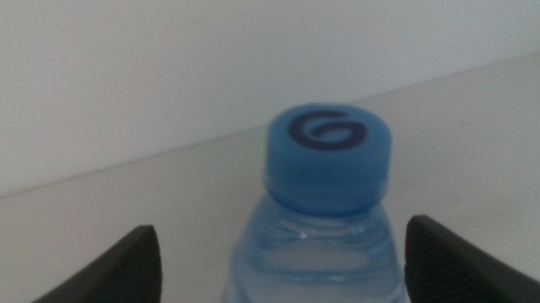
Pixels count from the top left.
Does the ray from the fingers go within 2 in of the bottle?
nope
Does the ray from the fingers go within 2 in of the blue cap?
nope
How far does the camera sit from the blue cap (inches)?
15.8 in
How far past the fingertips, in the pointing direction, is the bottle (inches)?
5.3 in
